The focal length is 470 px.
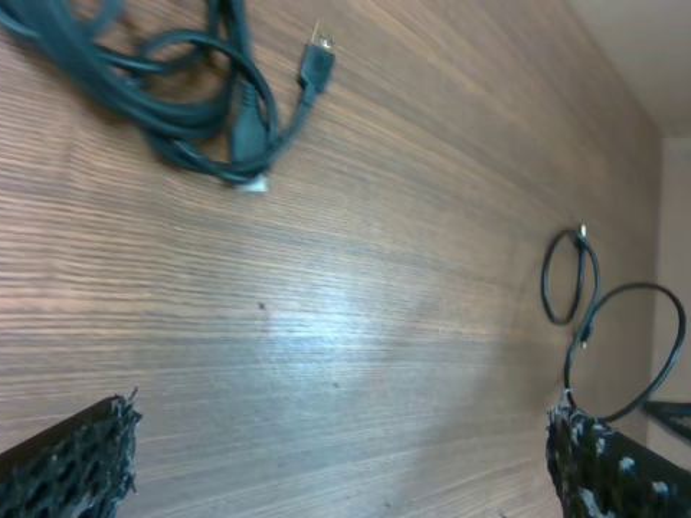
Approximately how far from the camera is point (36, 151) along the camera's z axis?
6.92 inches

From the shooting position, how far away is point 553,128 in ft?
1.656

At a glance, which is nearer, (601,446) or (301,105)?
(601,446)

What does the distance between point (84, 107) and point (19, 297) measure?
7.8 centimetres

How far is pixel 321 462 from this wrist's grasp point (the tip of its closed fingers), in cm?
20.5

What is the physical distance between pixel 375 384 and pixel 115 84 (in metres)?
0.228

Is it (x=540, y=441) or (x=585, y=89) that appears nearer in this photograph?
(x=540, y=441)

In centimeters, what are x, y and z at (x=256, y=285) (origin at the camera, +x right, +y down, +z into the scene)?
(-4.6, 1.4, 24.5)

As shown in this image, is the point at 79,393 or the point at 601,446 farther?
the point at 79,393

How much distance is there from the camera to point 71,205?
0.604 feet

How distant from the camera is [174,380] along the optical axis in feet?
0.705

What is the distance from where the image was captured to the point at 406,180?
330mm

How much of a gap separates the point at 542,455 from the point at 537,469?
16 mm

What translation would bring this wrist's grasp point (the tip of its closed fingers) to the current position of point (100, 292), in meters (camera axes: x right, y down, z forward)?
(-0.101, -0.020, 0.097)

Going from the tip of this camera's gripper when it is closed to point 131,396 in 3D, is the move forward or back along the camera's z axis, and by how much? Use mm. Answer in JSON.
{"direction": "forward", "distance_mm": 106}

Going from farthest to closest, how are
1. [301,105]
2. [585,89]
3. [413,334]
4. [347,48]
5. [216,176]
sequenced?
[585,89], [413,334], [347,48], [301,105], [216,176]

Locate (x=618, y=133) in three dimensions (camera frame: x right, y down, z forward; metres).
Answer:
(0.389, -0.180, 0.659)

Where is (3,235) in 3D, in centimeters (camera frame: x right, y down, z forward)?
(-12.5, -0.9, 16.9)

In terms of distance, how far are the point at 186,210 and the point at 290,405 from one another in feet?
0.398

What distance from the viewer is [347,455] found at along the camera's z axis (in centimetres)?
29.4

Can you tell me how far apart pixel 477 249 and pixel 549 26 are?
0.907 ft

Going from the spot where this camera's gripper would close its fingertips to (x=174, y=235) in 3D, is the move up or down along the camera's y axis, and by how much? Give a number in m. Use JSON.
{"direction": "up", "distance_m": 0.045}

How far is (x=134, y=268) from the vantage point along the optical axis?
0.202 m

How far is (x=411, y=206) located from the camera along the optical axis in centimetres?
33.3

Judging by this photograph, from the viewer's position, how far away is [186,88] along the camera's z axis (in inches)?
8.46

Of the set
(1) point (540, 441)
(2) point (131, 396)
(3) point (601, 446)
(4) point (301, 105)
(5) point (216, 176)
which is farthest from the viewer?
(1) point (540, 441)

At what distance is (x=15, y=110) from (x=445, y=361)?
312 mm
